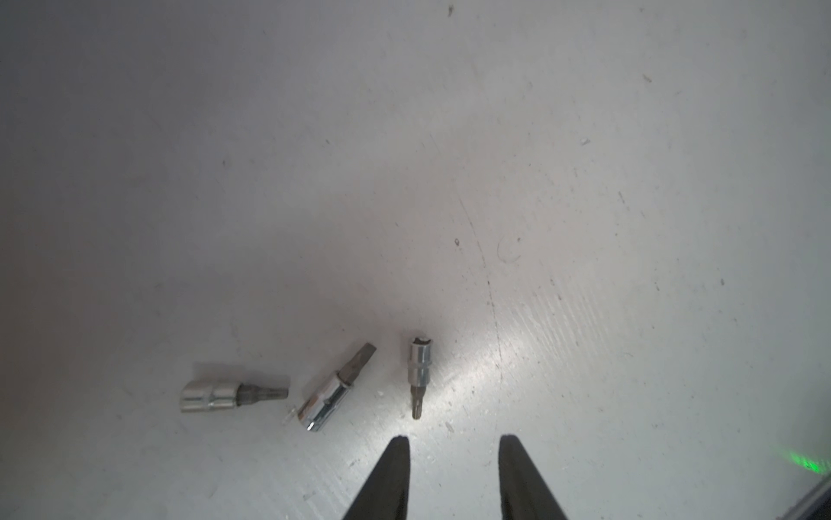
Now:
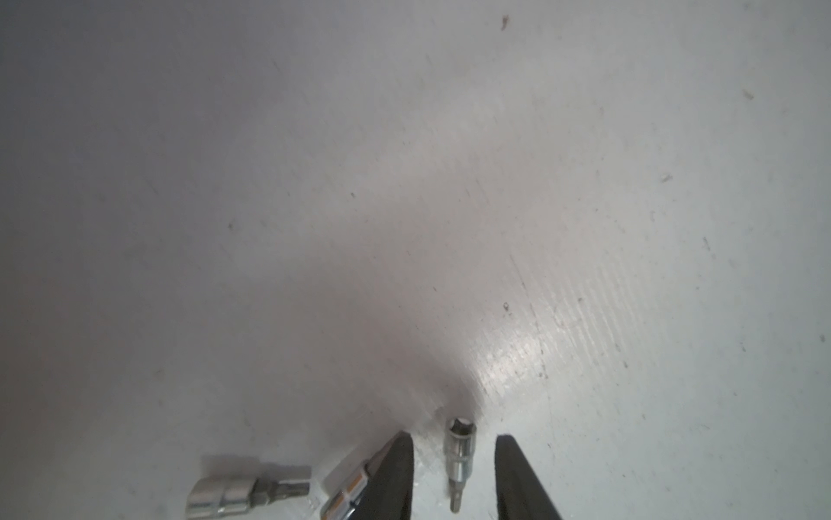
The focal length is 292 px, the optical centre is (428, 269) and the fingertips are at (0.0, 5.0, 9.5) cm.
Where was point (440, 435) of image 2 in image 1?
[403, 351]
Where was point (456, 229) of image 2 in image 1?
[414, 176]
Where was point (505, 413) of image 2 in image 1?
[458, 335]
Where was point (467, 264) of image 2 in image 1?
[424, 205]
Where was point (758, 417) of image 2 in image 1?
[673, 348]
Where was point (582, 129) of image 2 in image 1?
[516, 98]
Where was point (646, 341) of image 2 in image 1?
[575, 277]
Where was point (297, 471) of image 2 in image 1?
[277, 379]
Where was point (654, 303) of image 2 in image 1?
[580, 245]
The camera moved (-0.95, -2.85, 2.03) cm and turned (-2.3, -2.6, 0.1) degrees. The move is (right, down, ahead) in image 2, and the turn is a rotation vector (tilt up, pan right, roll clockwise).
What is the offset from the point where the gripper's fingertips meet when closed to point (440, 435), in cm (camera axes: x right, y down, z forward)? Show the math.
In image 1: (403, 351)
Lens distortion: small
With the camera's turn undone = (403, 351) rotated by (2.3, 2.6, -0.1) degrees = (417, 338)
Shift in y = 338 − 435 = -97 px
Pixels from centre = 338 − 269 = 69 px
Depth = (focal length × move down − pixels from centre × move ahead) ÷ shift = (292 × (-2.85) − 69 × 2.03) ÷ (-97) = (-832.2 − 140.07) ÷ (-97) = -972.27 ÷ (-97) = 10.0 cm
Right of the camera ≈ 0.4 cm
Down from the camera ≈ 5.3 cm
Offset = (right, down, depth) − fingertips = (0.4, 5.3, 10.0) − (0.0, 5.0, 9.5) = (0.4, 0.3, 0.5) cm
Between the fingers? yes
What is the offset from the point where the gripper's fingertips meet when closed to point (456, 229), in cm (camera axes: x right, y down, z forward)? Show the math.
In image 1: (414, 176)
Lens distortion: small
With the camera's turn undone = (414, 176) rotated by (2.3, 2.6, -0.1) degrees = (427, 163)
Shift in y = 163 − 229 = -66 px
Pixels from centre = 163 − 269 = -106 px
Depth = (focal length × move down − pixels from centre × move ahead) ÷ shift = (292 × (-2.85) − (-106) × 2.03) ÷ (-66) = (-832.2 − (-215.18)) ÷ (-66) = -617.02 ÷ (-66) = 9.3 cm
Right of the camera = (x − centre x) × depth ÷ focal length = (456 − 428) × 9.3 ÷ 292 = 0.9 cm
Down from the camera = (y − centre y) × depth ÷ focal length = (229 − 269) × 9.3 ÷ 292 = -1.3 cm
Offset = (right, down, depth) − fingertips = (0.9, -1.3, 9.3) − (0.0, 5.0, 9.5) = (0.9, -6.3, -0.2) cm
Between the fingers? no
